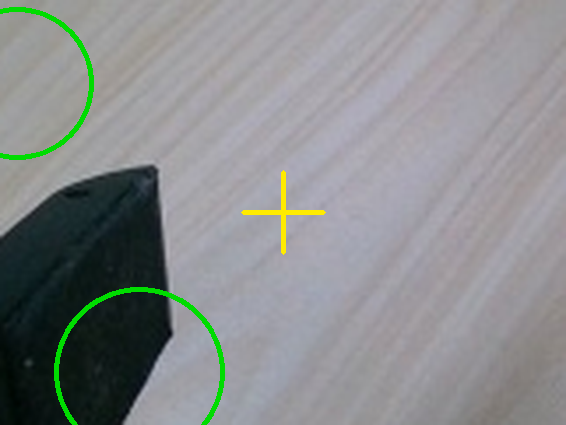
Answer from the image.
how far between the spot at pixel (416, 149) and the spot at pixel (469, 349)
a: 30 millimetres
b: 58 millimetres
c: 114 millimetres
b
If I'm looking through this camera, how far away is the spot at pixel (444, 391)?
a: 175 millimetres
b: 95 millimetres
a
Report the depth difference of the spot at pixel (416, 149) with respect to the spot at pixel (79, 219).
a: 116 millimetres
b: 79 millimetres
a
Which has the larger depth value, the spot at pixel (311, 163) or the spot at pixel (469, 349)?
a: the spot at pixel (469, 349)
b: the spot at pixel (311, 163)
b
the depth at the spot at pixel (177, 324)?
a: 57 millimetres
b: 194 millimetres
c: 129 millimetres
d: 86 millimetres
b
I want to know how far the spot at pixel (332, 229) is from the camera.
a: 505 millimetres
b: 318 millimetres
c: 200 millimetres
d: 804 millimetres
c
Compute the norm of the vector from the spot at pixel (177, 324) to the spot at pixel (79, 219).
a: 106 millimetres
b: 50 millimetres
a
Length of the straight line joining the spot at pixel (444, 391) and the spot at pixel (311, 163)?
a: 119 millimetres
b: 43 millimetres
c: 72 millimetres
c
